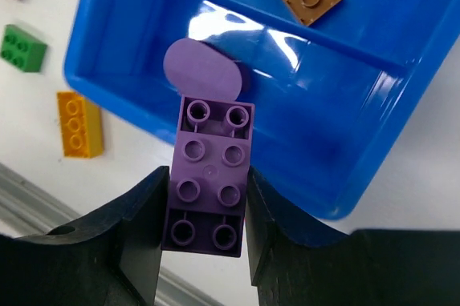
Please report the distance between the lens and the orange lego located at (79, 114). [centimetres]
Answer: 29.2 centimetres
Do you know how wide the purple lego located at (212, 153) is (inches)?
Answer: 1.2 inches
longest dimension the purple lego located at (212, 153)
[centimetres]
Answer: 6.1 centimetres
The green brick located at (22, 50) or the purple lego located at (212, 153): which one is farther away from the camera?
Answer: The green brick
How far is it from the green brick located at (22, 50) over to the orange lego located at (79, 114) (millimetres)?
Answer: 83 millimetres
